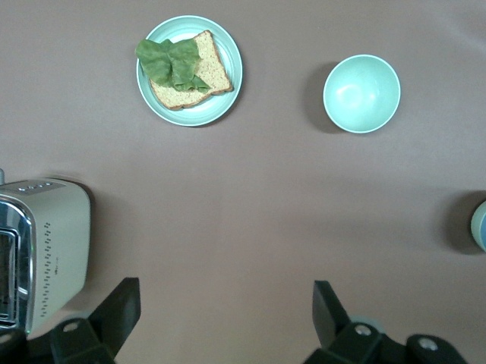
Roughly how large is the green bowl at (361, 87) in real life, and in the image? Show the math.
Actual size: about 13.3 cm
Edge pixels: (344, 129), (379, 58)
Size in pixels = sqrt((379 - 344)^2 + (129 - 58)^2) = 79 px
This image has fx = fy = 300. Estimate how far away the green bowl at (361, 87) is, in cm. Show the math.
Depth = focal length * actual size / size in pixels = 300 * 13.3 / 79 = 50.5 cm
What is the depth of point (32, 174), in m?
0.61
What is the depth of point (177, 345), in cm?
65.5
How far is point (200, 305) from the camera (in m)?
0.64
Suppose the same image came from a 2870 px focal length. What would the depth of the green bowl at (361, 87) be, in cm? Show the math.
Depth = focal length * actual size / size in pixels = 2870 * 13.3 / 79 = 483.2 cm
